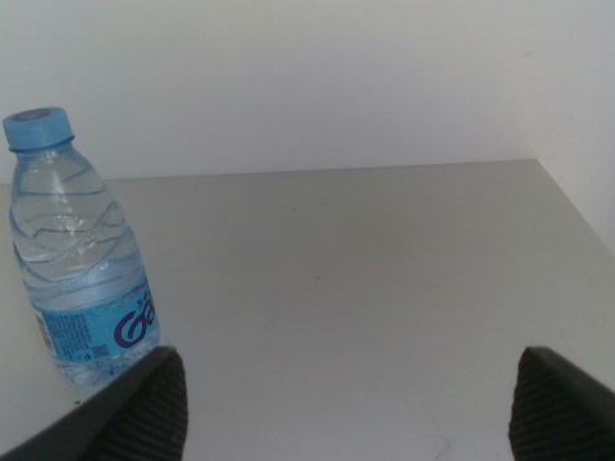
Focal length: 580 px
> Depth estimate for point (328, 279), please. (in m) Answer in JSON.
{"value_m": 0.454}
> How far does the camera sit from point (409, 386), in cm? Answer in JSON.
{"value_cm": 34.9}
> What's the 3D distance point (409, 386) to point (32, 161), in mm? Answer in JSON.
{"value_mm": 242}
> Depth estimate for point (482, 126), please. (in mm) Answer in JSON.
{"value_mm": 623}
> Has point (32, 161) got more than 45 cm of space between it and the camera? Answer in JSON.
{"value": false}
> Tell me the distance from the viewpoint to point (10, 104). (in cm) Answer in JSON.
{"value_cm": 62.2}
